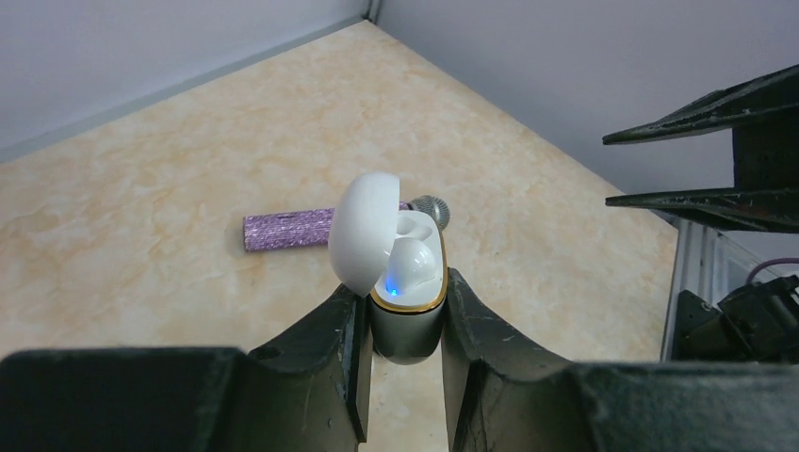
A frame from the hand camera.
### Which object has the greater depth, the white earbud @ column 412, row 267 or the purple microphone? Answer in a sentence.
Comparing the white earbud @ column 412, row 267 with the purple microphone, the object at greater depth is the purple microphone.

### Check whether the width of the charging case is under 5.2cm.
yes

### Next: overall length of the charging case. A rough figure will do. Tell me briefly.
Lengthwise, the charging case comes in at around 5cm.

